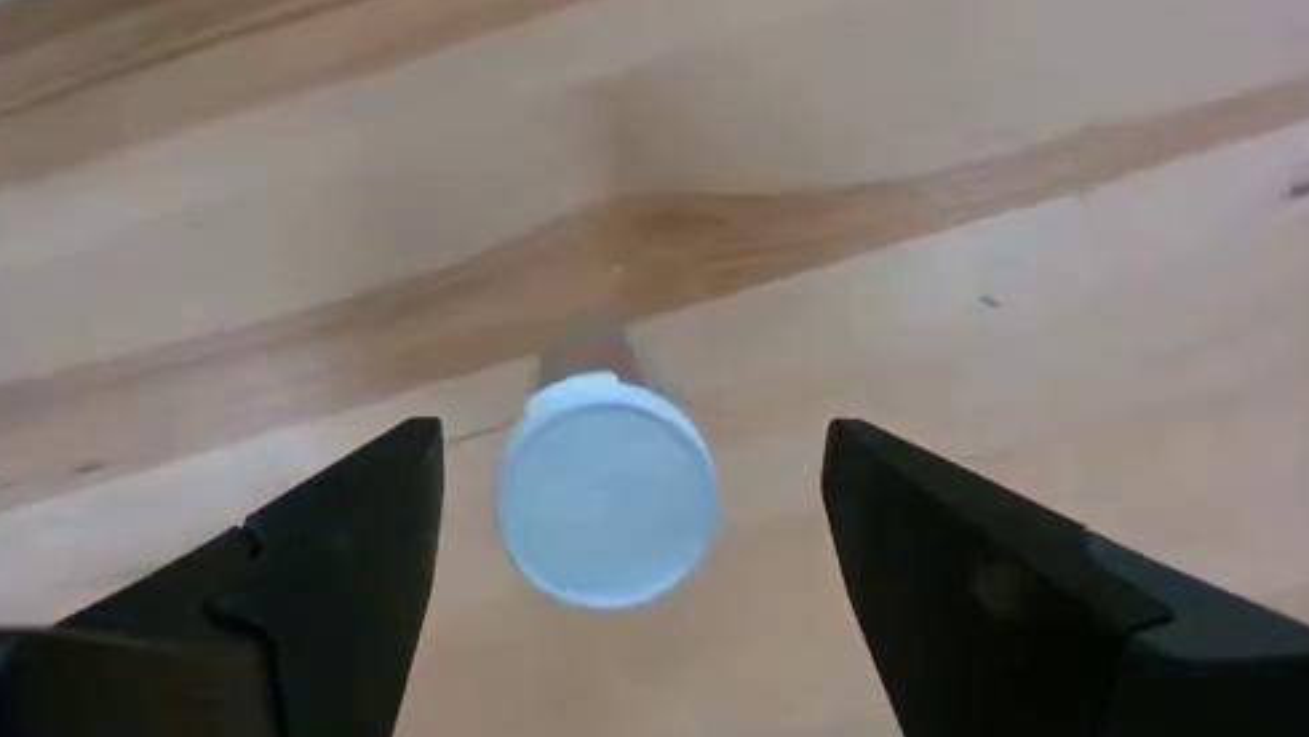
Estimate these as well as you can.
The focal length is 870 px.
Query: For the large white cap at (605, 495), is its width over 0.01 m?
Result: yes
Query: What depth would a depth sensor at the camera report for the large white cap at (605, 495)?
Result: Somewhere near 0.097 m.
